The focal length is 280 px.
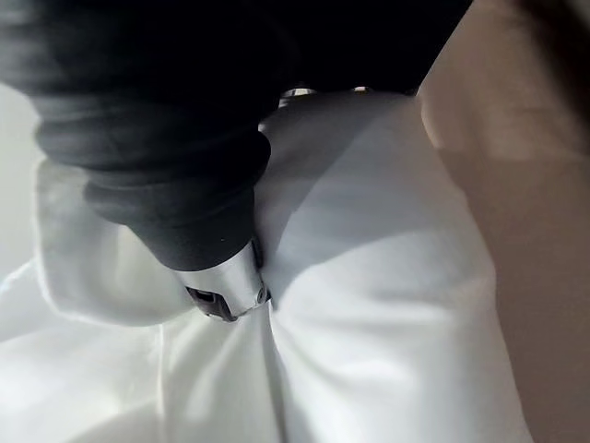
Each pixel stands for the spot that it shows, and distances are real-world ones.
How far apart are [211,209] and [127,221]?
0.076ft

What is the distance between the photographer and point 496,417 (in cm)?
8.0

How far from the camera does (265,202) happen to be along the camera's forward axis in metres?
0.097

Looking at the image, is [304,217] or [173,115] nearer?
[173,115]

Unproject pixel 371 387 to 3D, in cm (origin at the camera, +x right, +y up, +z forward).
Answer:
(2.7, -5.0, 8.9)

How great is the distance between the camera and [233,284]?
92 millimetres

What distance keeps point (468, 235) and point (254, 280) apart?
74 mm

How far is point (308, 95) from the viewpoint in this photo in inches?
3.74

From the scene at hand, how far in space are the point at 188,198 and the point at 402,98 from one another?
0.075m

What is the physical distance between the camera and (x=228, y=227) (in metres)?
0.082

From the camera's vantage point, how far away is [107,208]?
73 millimetres

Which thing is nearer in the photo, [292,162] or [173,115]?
[173,115]

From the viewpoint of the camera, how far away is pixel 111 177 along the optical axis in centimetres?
6.9

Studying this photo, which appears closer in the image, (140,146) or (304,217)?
(140,146)

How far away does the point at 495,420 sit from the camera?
3.17 inches

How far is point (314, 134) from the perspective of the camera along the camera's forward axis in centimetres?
9.4

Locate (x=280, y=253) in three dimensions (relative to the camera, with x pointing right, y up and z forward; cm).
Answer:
(-0.2, -0.7, 9.5)

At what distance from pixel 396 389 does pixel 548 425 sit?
0.103m

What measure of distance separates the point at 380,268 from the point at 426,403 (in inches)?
1.61

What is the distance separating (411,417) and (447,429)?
11 millimetres

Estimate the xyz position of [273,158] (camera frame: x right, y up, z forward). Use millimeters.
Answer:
(-5, 26, 98)
